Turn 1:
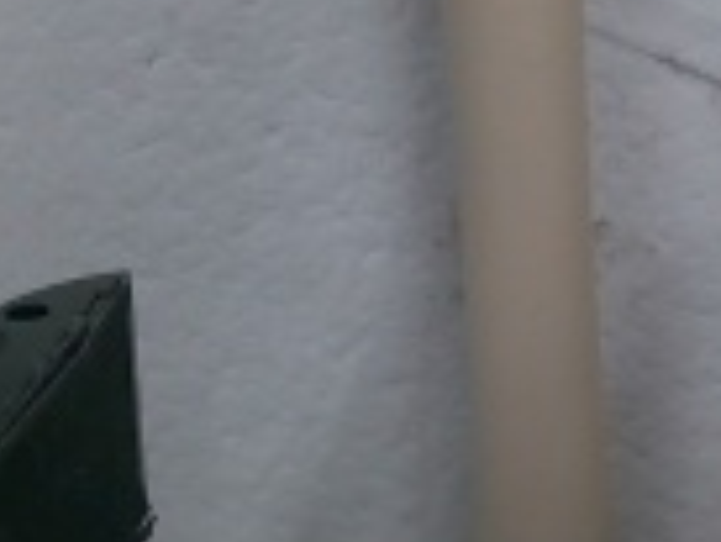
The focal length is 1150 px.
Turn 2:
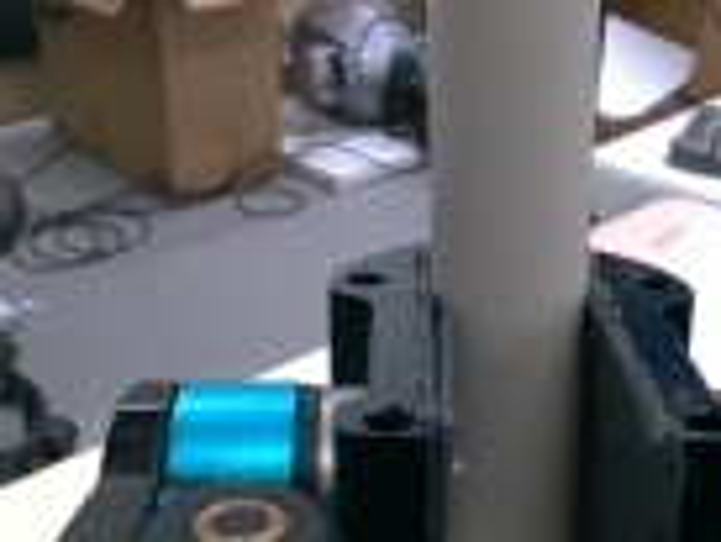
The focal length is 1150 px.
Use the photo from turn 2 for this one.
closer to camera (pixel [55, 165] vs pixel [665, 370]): pixel [665, 370]
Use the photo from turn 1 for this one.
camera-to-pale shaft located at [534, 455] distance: 11 centimeters
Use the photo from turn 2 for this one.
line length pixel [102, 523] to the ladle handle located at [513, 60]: 4 centimeters
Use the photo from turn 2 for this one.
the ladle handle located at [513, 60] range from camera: 9 centimeters
